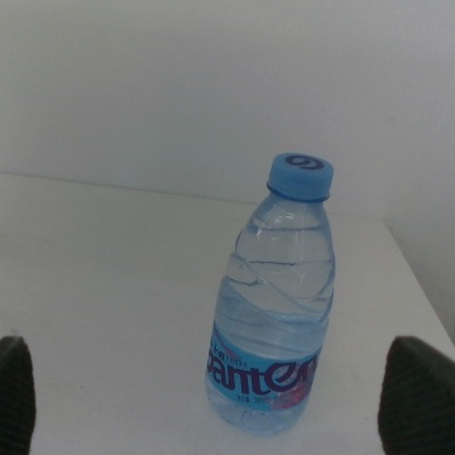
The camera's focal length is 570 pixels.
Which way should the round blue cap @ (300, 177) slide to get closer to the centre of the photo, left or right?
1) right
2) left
2
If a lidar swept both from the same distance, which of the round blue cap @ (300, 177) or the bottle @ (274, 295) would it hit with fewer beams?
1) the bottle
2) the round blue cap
2
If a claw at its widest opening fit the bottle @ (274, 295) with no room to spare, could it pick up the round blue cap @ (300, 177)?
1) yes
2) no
1
